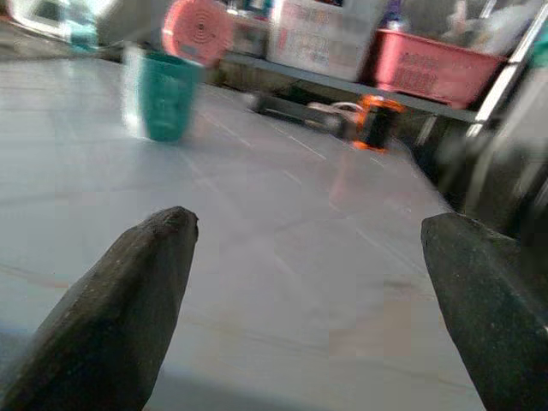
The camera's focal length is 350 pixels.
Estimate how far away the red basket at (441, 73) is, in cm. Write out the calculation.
True size ~ 26.3 cm
Edges: (372, 55), (484, 84)
Apparent size = sqrt((484 - 372)**2 + (84 - 55)**2) = 116 px
Depth = focal length * true size / apparent size = 350 * 26.3 / 116 = 79.4 cm
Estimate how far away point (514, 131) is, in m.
0.749
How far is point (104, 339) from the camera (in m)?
0.055
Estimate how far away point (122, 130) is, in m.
0.421
